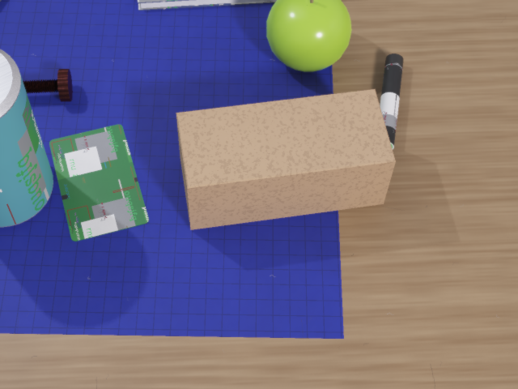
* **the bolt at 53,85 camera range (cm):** 66.4
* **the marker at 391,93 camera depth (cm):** 67.1
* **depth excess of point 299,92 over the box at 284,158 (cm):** 9.8
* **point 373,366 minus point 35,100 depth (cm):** -9.8
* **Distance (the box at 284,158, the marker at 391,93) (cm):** 12.7
